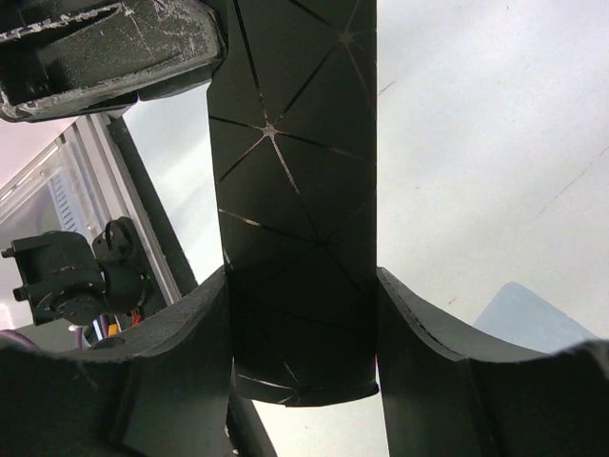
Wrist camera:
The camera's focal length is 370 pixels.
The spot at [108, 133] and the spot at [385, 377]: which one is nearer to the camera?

spot at [385, 377]

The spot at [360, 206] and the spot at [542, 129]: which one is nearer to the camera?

spot at [360, 206]

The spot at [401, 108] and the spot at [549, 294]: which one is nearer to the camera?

spot at [549, 294]

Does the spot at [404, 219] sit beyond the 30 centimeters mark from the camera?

Yes.

